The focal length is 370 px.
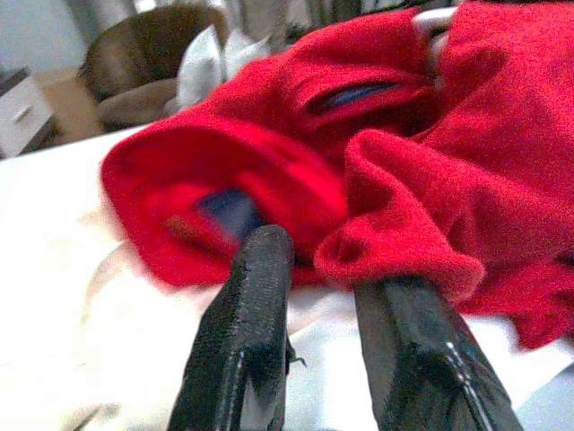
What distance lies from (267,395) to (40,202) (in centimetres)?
52.5

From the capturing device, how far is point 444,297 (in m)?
0.065

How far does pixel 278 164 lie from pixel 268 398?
8.4 cm

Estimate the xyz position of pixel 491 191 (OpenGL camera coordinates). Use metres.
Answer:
(0.049, 0.006, -0.088)

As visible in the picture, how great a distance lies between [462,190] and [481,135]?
0.028 metres

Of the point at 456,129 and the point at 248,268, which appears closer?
the point at 248,268

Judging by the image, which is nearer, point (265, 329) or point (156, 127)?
point (265, 329)

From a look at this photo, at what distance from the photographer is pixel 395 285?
6.7 cm

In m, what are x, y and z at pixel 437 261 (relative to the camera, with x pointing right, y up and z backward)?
(0.027, -0.008, -0.066)

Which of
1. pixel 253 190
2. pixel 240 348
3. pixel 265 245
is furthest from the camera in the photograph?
pixel 253 190

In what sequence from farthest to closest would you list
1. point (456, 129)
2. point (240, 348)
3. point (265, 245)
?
1. point (456, 129)
2. point (265, 245)
3. point (240, 348)

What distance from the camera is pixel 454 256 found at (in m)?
0.067

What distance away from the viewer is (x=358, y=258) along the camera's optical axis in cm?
7.3

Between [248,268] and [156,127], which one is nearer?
[248,268]

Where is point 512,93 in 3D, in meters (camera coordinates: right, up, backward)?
(0.060, 0.033, -0.097)

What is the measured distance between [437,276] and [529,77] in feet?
0.221

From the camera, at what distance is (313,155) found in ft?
0.448

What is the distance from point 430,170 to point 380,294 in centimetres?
3.3

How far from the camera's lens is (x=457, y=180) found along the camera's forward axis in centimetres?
8.1

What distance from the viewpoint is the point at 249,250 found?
7.7cm

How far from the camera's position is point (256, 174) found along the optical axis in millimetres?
136

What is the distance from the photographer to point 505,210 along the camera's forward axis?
0.298ft

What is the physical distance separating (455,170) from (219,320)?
0.198ft
